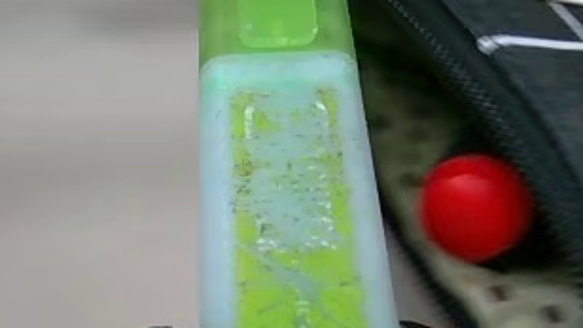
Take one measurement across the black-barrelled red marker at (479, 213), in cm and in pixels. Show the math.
Physical span: about 2.3 cm
Edges: (443, 159), (505, 252)
Apparent span = sqrt((505 - 443)^2 + (252 - 159)^2) = 112 px
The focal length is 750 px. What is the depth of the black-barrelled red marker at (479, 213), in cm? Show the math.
Distance from the camera = focal length * physical span / apparent span = 750 * 2.3 / 112 = 15.4 cm
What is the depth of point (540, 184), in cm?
13.4
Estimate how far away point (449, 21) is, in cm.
14.3
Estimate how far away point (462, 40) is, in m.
0.141
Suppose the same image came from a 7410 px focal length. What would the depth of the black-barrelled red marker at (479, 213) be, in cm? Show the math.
Distance from the camera = focal length * physical span / apparent span = 7410 * 2.3 / 112 = 152.2 cm
